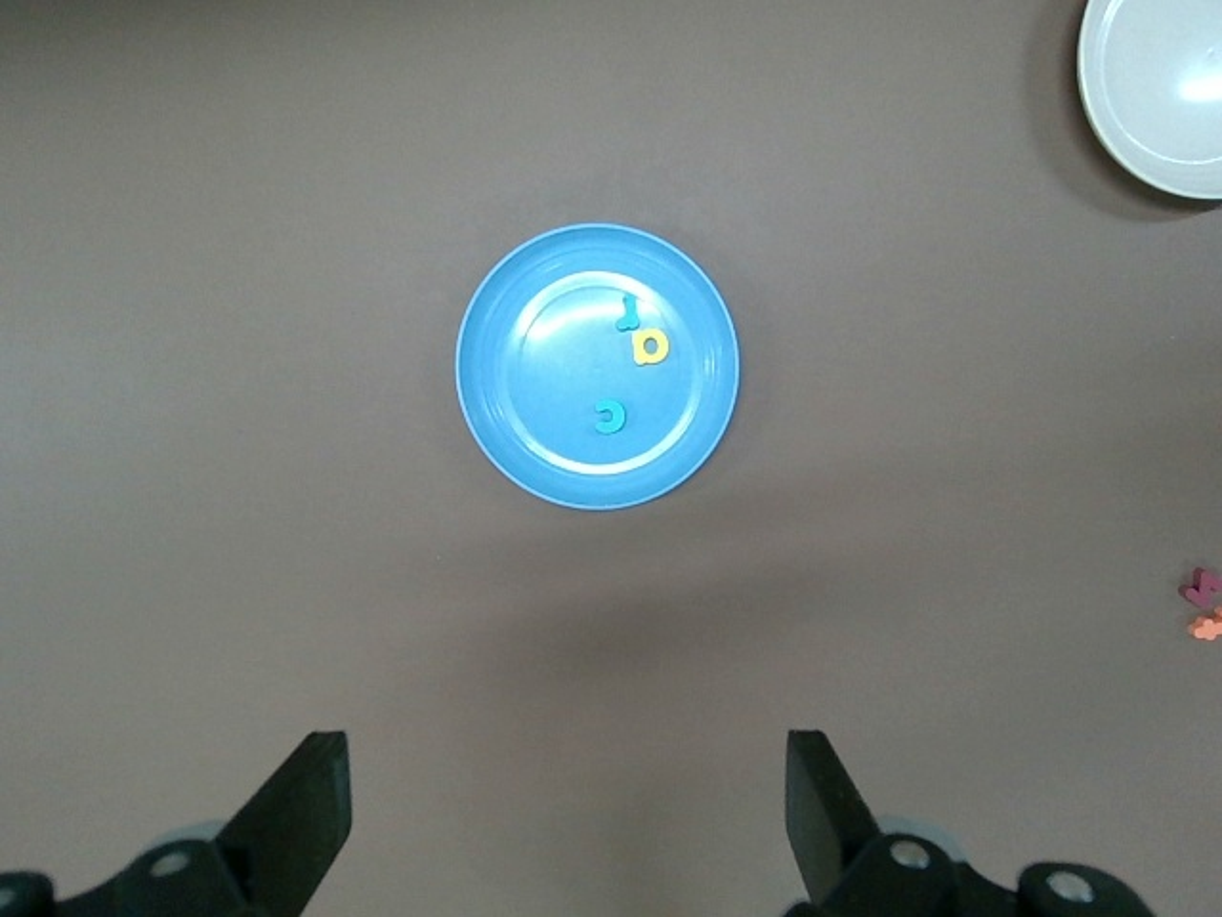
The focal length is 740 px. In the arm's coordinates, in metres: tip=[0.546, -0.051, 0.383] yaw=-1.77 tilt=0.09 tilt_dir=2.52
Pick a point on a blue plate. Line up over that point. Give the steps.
Blue plate: at (545, 365)
Going straight down, the gripper lands at: (622, 462)
Error right in the picture ≈ -0.054 m
Error up in the picture ≈ 0.071 m
Picture right, in the arm's axes = (cos(yaw), sin(yaw)) = (cos(-1.77), sin(-1.77)) = (-0.198, -0.980)
Picture up, in the arm's axes = (-sin(yaw), cos(yaw)) = (0.980, -0.198)
Move = error right · picture right + error up · picture up = -0.054 · (-0.198, -0.980) + 0.071 · (0.980, -0.198) = (0.080, 0.039) m
New position = tip + move = (0.546, -0.051) + (0.080, 0.039) = (0.626, -0.012) m
Distance to move = √(0.080² + 0.039²) = 0.089 m
Lined up before moving (within 0.02 m)? 0.089 ≥ 0.02, so no
